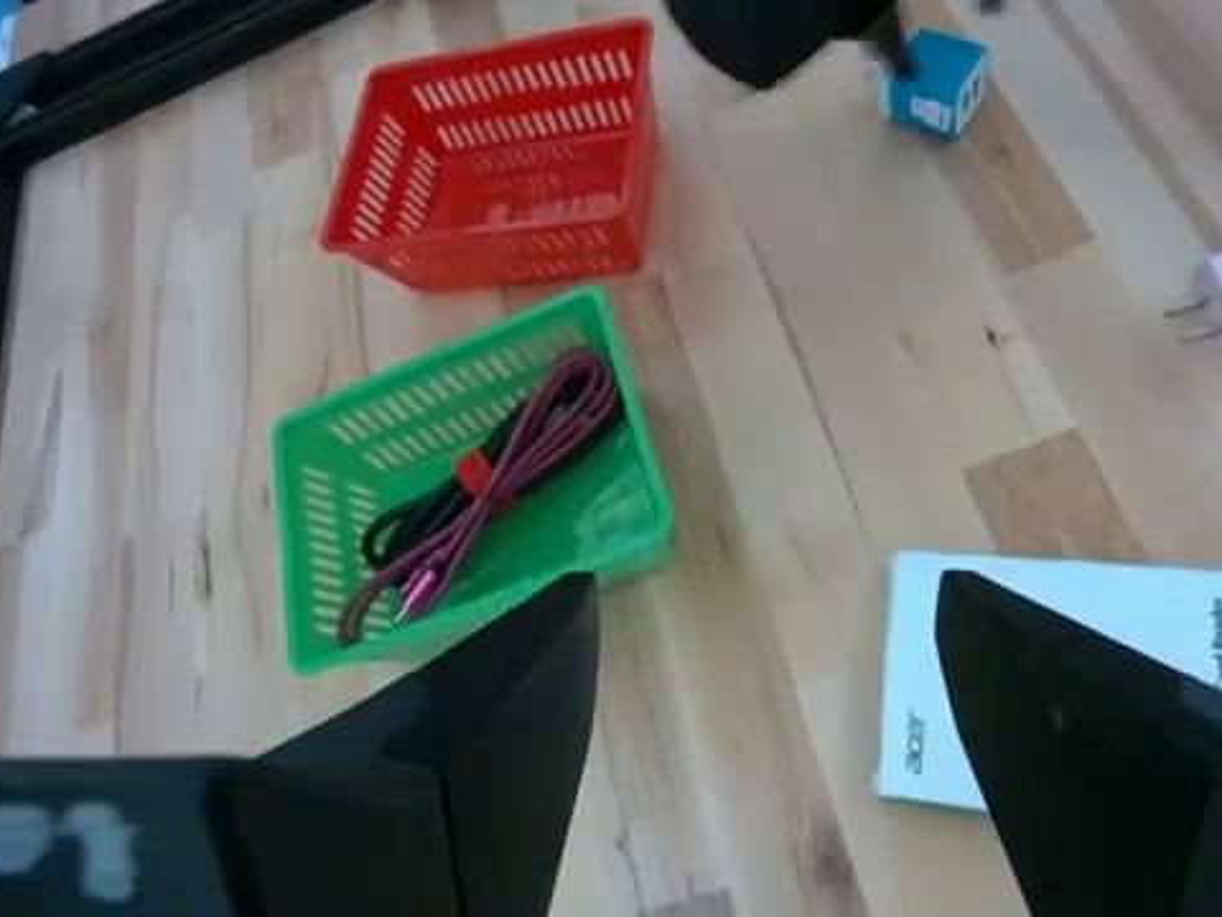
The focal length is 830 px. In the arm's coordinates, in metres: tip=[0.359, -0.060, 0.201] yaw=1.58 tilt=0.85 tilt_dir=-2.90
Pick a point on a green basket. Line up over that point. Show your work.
Green basket: pixel (334, 459)
Going straight down, the gripper lands at: (881, 776)
Gap right in the picture: about -0.221 m
Gap up in the picture: about 0.133 m
Picture right, in the arm's axes = (cos(yaw), sin(yaw)) = (cos(1.58), sin(1.58)) = (-0.009, 1.000)
Picture up, in the arm's axes = (-sin(yaw), cos(yaw)) = (-1.000, -0.009)
Move = gap right * picture right + gap up * picture up = -0.221 * (-0.009, 1.000) + 0.133 * (-1.000, -0.009) = (-0.131, -0.222) m
New position = tip + move = (0.359, -0.060) + (-0.131, -0.222) = (0.228, -0.282) m
Distance to move = sqrt((-0.131)^2 + (-0.222)^2) = 0.258 m
Lined up already (within 0.02 m)? 0.258 >= 0.02, so no
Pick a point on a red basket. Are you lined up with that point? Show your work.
Red basket: pixel (403, 159)
Going straight down, the gripper lands at: (881, 776)
Gap right in the picture: about -0.214 m
Gap up in the picture: about 0.306 m
Picture right, in the arm's axes = (cos(yaw), sin(yaw)) = (cos(1.58), sin(1.58)) = (-0.009, 1.000)
Picture up, in the arm's axes = (-sin(yaw), cos(yaw)) = (-1.000, -0.009)
Move = gap right * picture right + gap up * picture up = -0.214 * (-0.009, 1.000) + 0.306 * (-1.000, -0.009) = (-0.304, -0.217) m
New position = tip + move = (0.359, -0.060) + (-0.304, -0.217) = (0.055, -0.277) m
Distance to move = sqrt((-0.304)^2 + (-0.217)^2) = 0.374 m
Lined up (within 0.02 m)? 0.374 >= 0.02, so no
